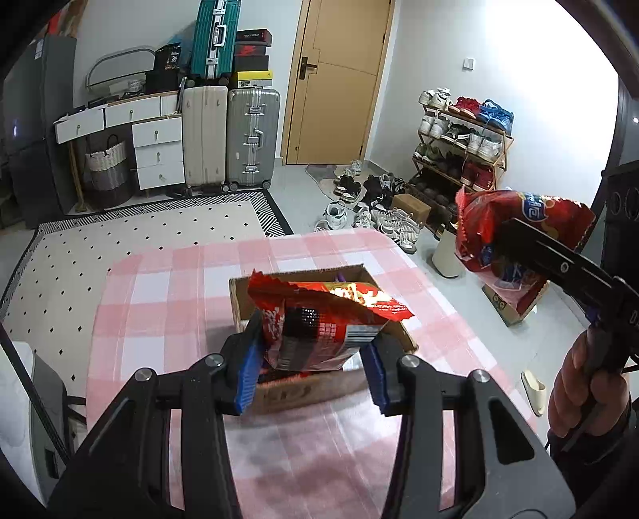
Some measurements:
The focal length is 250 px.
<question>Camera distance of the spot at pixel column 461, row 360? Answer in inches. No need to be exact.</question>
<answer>16 inches</answer>
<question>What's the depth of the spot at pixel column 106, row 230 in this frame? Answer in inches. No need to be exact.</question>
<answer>48 inches</answer>
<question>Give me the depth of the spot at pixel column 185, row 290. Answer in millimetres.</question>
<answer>440 millimetres</answer>
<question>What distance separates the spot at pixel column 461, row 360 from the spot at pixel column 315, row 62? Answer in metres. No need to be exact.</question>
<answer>2.79 metres</answer>
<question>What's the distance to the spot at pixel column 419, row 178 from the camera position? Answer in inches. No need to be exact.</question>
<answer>86 inches</answer>
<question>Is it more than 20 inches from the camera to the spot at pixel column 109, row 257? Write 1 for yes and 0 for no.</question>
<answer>1</answer>
